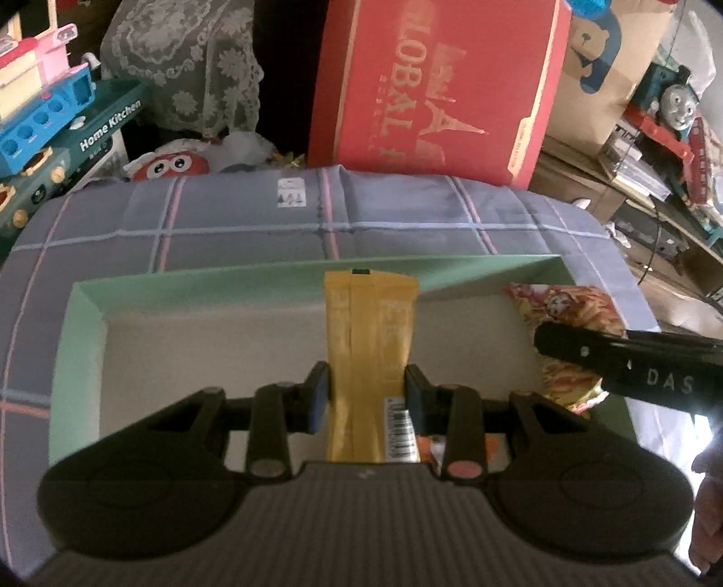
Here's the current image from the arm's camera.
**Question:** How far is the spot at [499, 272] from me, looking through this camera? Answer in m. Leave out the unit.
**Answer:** 0.257

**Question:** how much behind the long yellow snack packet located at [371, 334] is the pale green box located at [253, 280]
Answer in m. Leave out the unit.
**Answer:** 0.053

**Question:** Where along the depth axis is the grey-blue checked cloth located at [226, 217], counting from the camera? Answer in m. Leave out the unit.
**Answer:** 0.288

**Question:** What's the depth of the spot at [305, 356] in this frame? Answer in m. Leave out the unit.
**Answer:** 0.225

